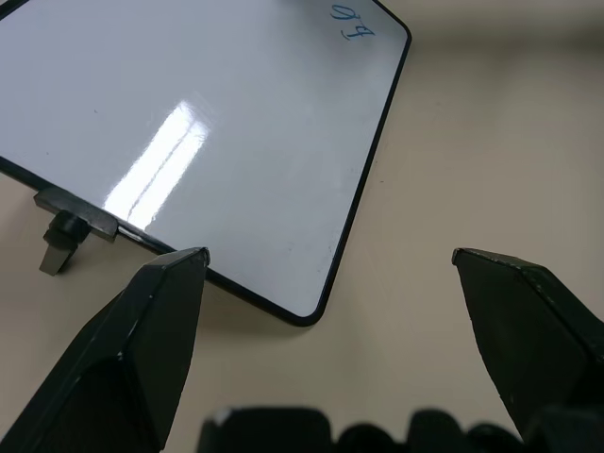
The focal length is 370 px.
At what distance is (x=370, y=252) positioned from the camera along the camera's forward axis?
8.40 inches

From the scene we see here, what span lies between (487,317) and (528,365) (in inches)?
0.67

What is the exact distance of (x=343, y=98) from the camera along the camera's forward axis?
251mm

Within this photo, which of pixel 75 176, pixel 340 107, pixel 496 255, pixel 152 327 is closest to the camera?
pixel 152 327

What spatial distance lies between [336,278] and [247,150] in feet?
0.281

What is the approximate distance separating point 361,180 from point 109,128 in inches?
5.58

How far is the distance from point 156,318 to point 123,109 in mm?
140

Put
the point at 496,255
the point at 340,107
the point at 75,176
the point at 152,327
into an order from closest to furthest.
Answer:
the point at 152,327, the point at 496,255, the point at 75,176, the point at 340,107

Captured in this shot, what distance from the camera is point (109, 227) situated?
0.511 feet

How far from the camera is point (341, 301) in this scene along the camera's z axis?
0.653 ft

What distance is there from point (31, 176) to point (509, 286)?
0.171m

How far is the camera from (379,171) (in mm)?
243

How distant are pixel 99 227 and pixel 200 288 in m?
0.081

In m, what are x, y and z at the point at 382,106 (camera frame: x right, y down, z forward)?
(0.057, -0.088, 0.266)

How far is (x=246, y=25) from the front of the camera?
230 millimetres

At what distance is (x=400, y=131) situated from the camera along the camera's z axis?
0.261 m

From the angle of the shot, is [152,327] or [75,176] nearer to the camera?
[152,327]

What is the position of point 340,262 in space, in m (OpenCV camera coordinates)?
(0.021, 0.019, 0.211)

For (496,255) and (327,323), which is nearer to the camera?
(496,255)

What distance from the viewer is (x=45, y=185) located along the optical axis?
150 millimetres

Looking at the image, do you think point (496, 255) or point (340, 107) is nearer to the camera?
point (496, 255)

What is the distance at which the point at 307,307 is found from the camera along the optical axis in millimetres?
191

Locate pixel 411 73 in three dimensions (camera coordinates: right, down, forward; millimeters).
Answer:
(87, -125, 297)
